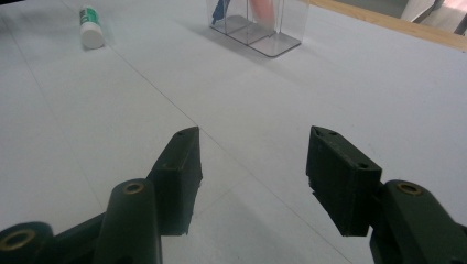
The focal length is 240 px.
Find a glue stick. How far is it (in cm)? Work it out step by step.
Pixel: (90, 28)
Endpoints: (81, 28), (100, 27)
Apparent size = sqrt((100 - 81)^2 + (28 - 27)^2) = 19 px
Physical size: about 2.3 cm
Distance from the camera = focal length * physical size / apparent size = 240 * 2.3 / 19 = 29.1 cm
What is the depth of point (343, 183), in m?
0.075
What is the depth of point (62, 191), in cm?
16.7
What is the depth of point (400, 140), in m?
0.192
